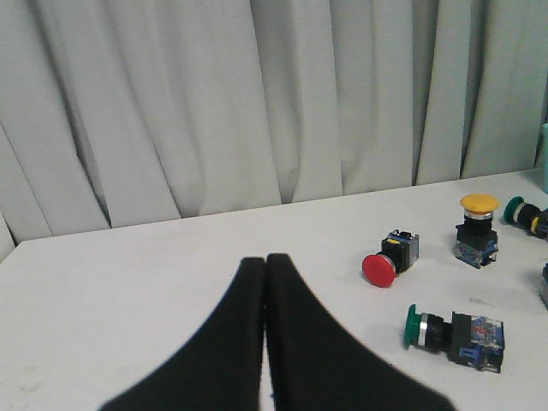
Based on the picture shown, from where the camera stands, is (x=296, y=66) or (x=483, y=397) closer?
(x=483, y=397)

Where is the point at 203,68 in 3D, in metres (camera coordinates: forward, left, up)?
(0.559, 0.094, 0.158)

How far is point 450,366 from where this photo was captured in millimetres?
344

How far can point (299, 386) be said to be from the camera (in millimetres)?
60

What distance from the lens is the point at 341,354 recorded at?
0.223ft

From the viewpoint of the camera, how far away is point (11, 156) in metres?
0.575

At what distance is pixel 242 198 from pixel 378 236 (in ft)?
0.707

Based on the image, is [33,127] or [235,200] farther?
[235,200]

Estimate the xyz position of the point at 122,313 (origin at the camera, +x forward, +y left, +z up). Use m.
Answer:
(0.451, 0.161, -0.133)

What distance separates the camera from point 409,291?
0.439 metres

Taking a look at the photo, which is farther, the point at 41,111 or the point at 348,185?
the point at 348,185

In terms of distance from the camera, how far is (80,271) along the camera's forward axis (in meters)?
0.541

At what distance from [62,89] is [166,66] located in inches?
5.50

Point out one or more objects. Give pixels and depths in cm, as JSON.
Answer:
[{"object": "red button", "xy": [390, 258], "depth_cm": 44.9}, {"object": "yellow button", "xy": [477, 229], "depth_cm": 45.7}]

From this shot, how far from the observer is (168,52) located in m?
0.551

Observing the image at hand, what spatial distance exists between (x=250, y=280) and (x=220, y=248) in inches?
18.29

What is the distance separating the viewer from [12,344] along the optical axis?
16.70 inches

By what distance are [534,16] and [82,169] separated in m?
0.650
